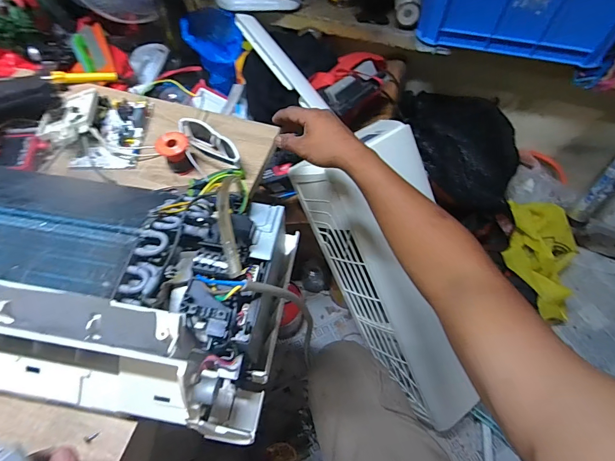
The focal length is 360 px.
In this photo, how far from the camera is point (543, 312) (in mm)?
1138

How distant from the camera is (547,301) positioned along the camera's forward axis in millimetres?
1136

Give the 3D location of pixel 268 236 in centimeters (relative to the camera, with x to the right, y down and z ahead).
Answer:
(-4.5, 0.7, 41.3)

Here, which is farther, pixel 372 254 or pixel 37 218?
pixel 372 254

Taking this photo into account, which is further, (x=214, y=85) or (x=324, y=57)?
(x=214, y=85)

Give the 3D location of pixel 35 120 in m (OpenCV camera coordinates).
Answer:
(-0.498, -0.202, 0.653)

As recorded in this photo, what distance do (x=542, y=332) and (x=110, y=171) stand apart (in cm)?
64.9

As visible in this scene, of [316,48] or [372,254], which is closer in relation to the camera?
[372,254]

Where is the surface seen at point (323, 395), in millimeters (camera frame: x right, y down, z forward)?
(28, 278, 603)

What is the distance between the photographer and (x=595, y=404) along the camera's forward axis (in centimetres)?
24.1

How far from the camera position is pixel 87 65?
3.505 ft

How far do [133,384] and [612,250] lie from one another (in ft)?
5.285

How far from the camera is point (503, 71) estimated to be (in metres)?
1.149

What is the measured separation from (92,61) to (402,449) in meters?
1.265

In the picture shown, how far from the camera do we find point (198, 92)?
1104 millimetres

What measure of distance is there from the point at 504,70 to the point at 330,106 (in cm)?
61.8

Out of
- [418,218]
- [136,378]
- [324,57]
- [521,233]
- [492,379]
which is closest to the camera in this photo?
[492,379]

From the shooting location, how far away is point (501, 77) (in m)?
1.168

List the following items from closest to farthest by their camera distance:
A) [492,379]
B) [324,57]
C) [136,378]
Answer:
1. [492,379]
2. [136,378]
3. [324,57]

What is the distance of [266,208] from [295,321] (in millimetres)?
800

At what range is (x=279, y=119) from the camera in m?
0.571

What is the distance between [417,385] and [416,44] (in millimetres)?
956

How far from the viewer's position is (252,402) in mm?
449
